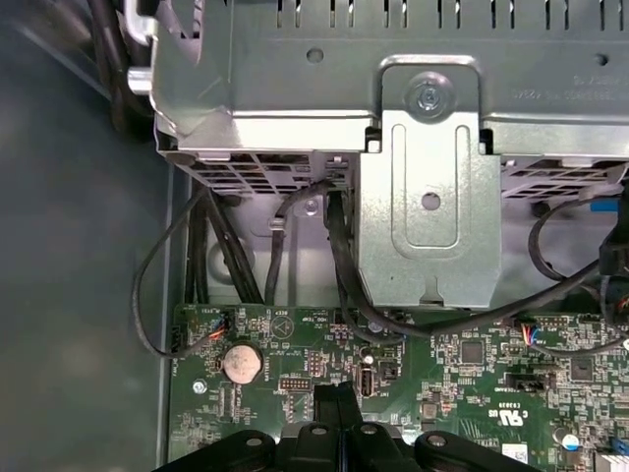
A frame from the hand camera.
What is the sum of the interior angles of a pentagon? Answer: 540 degrees
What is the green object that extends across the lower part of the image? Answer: A printed circuit board
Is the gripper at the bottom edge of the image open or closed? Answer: The gripper appears to be closed, with its fingers together.
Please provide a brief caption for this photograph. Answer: Interior of an electronic device's metal chassis
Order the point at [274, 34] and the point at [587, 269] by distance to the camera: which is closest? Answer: The point at [274, 34]
